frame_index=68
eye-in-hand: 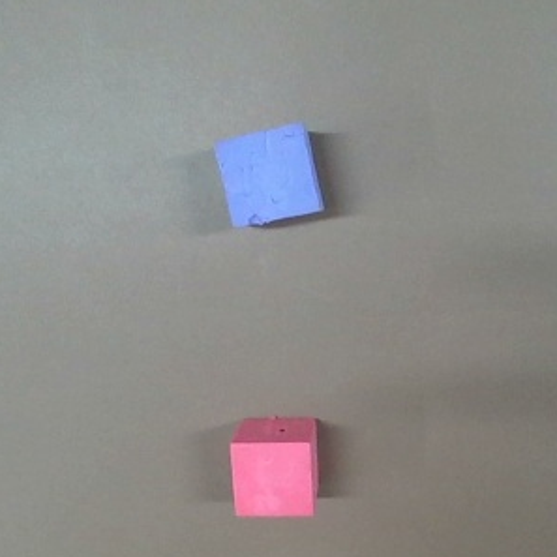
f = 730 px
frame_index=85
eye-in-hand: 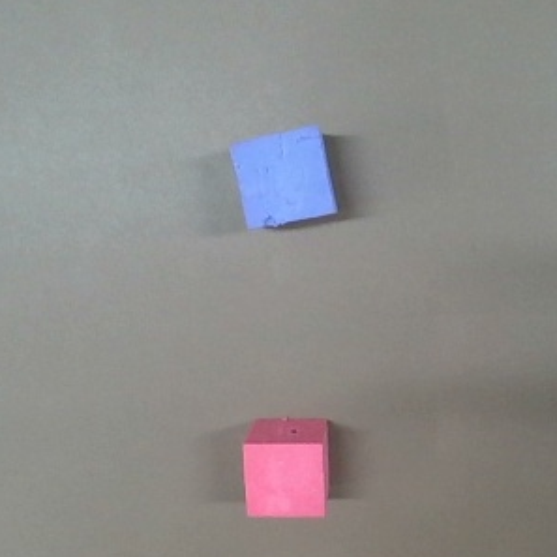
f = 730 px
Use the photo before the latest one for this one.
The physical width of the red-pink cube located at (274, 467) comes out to 66 mm.
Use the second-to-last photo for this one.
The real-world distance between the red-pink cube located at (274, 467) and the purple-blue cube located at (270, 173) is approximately 211 mm.
